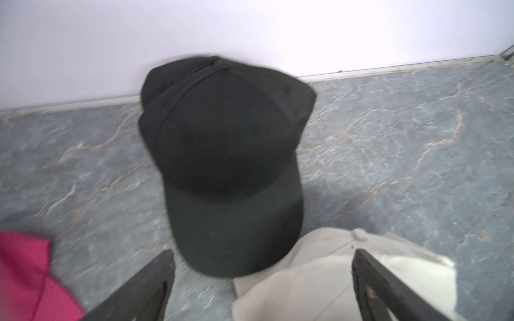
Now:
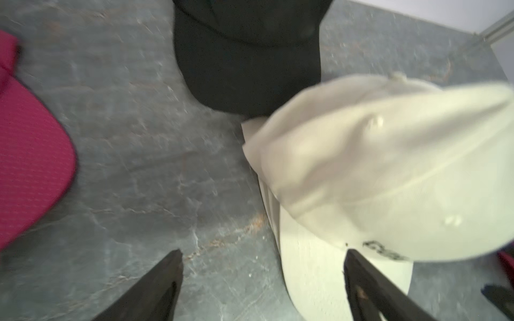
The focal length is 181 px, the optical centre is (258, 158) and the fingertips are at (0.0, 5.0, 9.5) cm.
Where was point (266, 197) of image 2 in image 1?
out of view
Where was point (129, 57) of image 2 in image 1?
[131, 223]
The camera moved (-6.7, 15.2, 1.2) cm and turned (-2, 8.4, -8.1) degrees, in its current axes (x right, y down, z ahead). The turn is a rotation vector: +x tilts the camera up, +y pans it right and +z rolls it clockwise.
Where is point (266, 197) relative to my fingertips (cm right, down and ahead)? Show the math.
Match in image 1: out of view, so can't triangulate
Estimated depth ≈ 20.0 cm
Right of the camera ≈ 0.8 cm
Down from the camera ≈ 4.1 cm
Offset = (right, down, depth) - fingertips = (0.8, 4.1, 20.0) - (0.0, 5.0, 9.5) = (0.8, -0.9, 10.5) cm
Between the fingers? no
